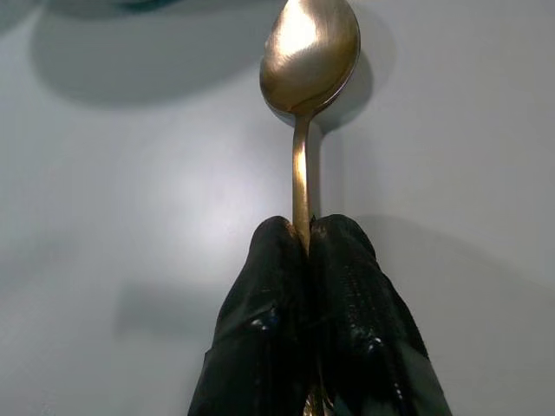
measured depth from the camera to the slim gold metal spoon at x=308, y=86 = 11.6cm
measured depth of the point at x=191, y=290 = 11.2cm
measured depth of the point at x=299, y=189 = 11.0cm
